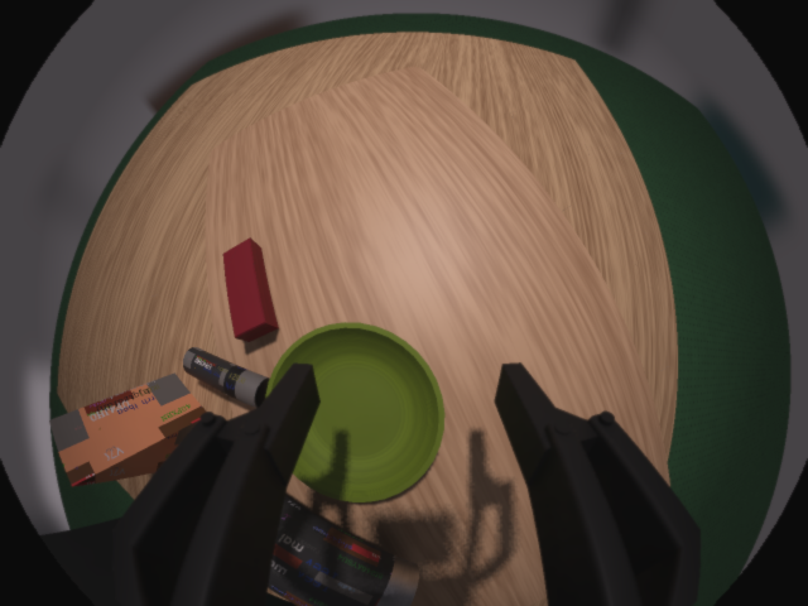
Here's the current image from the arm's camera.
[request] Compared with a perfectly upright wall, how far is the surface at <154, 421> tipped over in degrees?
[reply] 26
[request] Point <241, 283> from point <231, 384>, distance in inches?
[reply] 2.5
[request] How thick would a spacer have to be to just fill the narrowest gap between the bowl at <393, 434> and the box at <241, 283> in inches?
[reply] 0.9
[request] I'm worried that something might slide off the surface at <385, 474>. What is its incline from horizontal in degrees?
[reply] 42
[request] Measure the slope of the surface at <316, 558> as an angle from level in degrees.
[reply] 53
